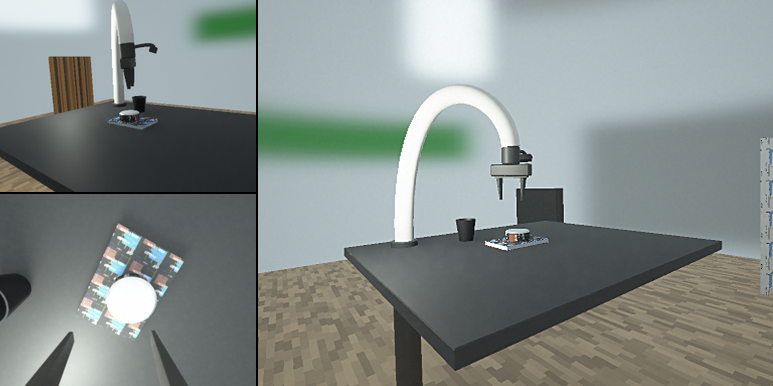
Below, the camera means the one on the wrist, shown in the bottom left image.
Would a move to the left bring the gripper in line with the cup? (yes/no)
Answer: Yes
Report the depth value at the cup. Tell me briefly.
Answer: The distance between the lens and the cup is 24.6 cm.
How far are the gripper fingertips from the book? Tell me briefly.
Answer: The distance separating the book from the fingertips is 14.8 cm.
